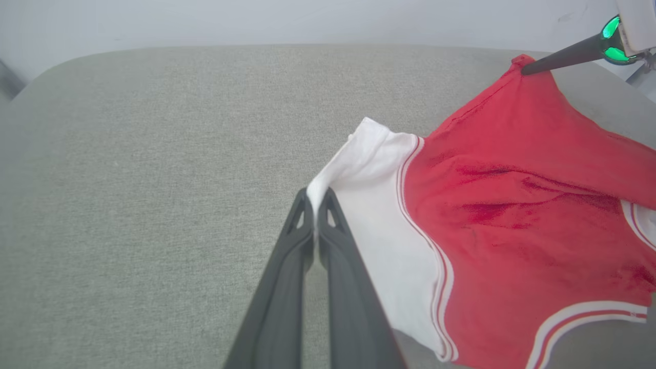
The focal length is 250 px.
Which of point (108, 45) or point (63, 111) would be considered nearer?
point (63, 111)

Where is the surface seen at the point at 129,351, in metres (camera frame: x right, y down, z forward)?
(-0.136, 0.121, 0.163)

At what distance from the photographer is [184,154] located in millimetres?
252

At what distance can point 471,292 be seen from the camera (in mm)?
186

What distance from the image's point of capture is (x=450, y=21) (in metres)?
0.616

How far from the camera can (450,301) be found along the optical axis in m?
0.180

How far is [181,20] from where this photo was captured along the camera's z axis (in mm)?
529

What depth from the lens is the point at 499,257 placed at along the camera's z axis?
0.206 metres

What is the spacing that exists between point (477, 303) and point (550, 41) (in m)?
0.886

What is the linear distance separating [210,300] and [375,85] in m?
0.311

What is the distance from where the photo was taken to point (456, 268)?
0.641 ft

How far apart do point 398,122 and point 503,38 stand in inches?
24.67

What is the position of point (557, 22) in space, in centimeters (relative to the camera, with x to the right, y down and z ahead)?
(62.6, -41.7, 65.3)

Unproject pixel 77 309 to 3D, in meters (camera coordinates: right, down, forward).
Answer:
(-0.183, 0.099, 0.171)

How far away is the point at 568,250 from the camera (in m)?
0.212

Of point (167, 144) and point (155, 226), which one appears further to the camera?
point (167, 144)

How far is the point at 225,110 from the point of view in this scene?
294 mm

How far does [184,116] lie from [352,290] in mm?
295

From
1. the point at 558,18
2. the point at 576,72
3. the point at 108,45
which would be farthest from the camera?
the point at 558,18

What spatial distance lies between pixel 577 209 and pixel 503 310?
0.148 metres

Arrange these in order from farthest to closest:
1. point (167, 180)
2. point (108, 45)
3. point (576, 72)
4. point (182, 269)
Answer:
point (108, 45) → point (576, 72) → point (167, 180) → point (182, 269)

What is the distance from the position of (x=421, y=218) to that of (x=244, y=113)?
8.73 inches

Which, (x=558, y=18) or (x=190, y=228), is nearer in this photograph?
(x=190, y=228)
